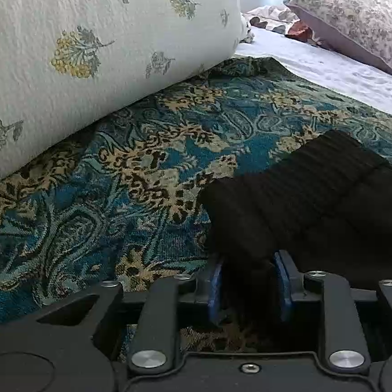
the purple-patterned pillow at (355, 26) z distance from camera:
75.3 cm.
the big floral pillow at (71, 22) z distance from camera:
21.7 cm.
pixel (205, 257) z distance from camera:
17.6 cm.
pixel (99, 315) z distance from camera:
8.0 cm.
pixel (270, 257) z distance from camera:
14.7 cm.
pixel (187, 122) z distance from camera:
31.5 cm.
